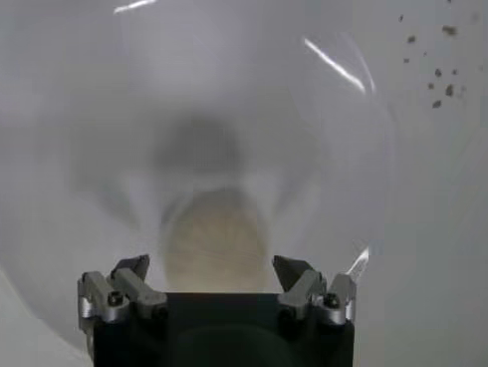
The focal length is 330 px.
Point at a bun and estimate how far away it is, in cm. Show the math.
Position in the image: (216, 242)
Endpoints: (160, 240), (266, 240)
Apparent span = 266 - 160 = 106 px
Actual span ≈ 8.9 cm
Depth = focal length × actual span / apparent span = 330 × 8.9 / 106 = 27.7 cm
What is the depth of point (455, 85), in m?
0.307
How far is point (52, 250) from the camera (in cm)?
25.7
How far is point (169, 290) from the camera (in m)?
0.270
